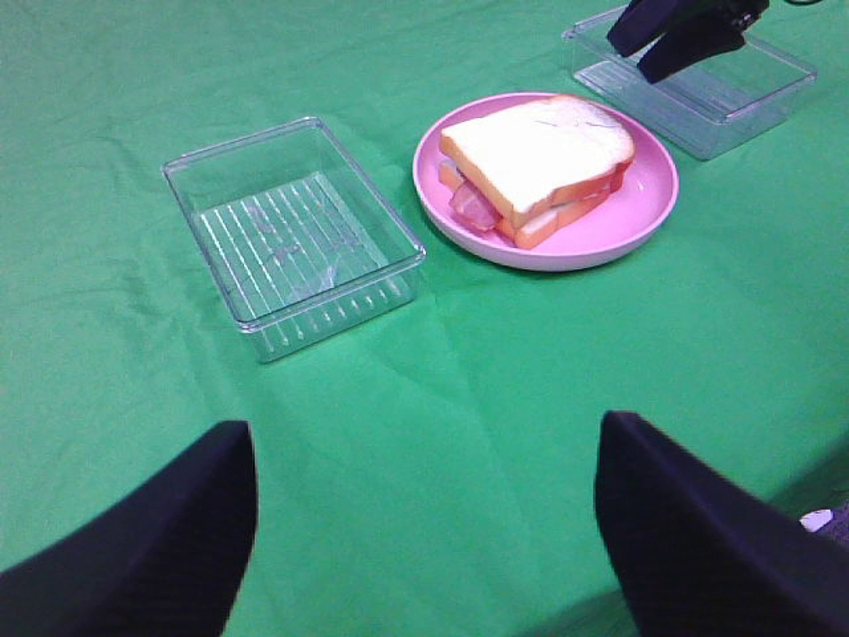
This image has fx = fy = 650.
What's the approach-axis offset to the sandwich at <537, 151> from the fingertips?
About 421 mm

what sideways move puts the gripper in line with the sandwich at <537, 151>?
Right 98 mm

